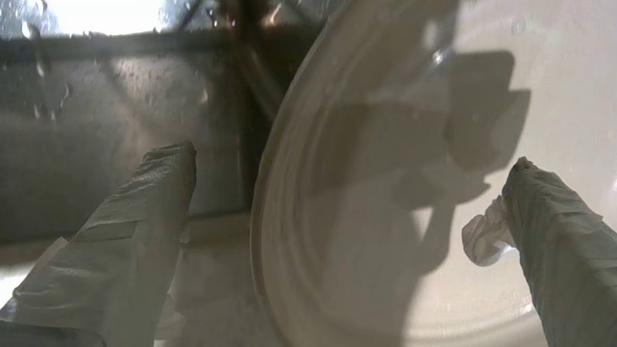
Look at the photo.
Input: I need to know which of point (303,174) and point (500,152) is farther from the camera.
Output: Point (500,152)
Input: How far away does point (345,217) sit from the point where this was shot? Round it.
Output: 0.16 m
Input: Quick one: depth of point (493,339)? Round it.
Output: 0.19 m
Input: Is point (554,125) or point (291,215) the nearer one?
Output: Point (291,215)
Input: how far is point (291,215) from point (500,152) in real life
Round it.
Output: 0.09 m
Input: From where this photo was taken, how far away is point (542,94)? Round it.
Output: 0.16 m
